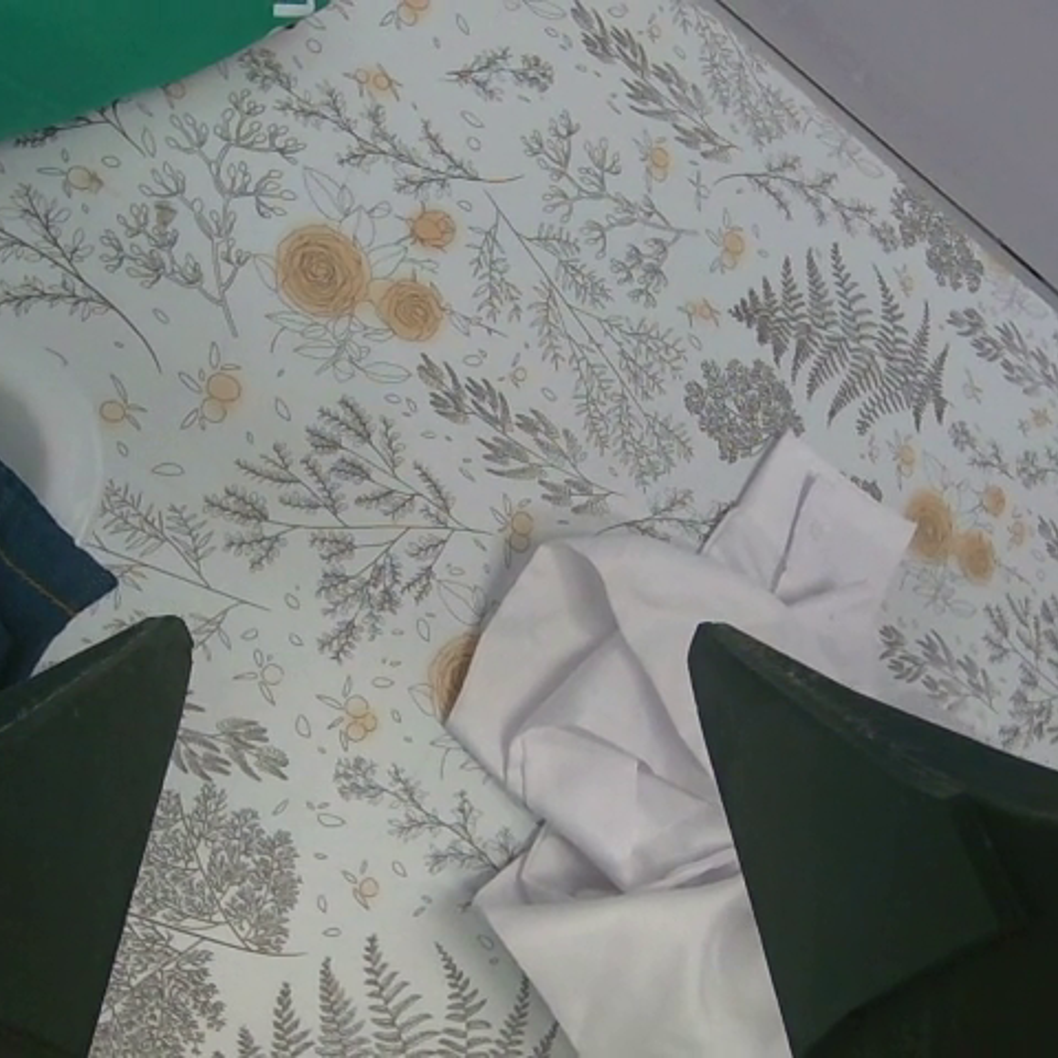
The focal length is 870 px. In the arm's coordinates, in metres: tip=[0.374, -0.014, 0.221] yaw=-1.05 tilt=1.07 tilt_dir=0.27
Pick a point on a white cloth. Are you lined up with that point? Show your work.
White cloth: pixel (622, 913)
Spot straight below the gripper: (228, 646)
Gap right in the image ≈ 0.146 m
Gap up in the image ≈ -0.102 m
Image right, in the arm's axes = (cos(yaw), sin(yaw)) = (cos(-1.05), sin(-1.05)) = (0.498, -0.867)
Image up, in the arm's axes = (-sin(yaw), cos(yaw)) = (0.867, 0.498)
Move = gap right × image right + gap up × image up = 0.146 × (0.498, -0.867) + (-0.102) × (0.867, 0.498) = (-0.016, -0.177) m
Goal = tip + move = (0.374, -0.014) + (-0.016, -0.177) = (0.358, -0.191) m
Length of the move = √((-0.016)² + (-0.177)²) = 0.178 m
Lined up (within 0.02 m)? 0.178 ≥ 0.02, so no
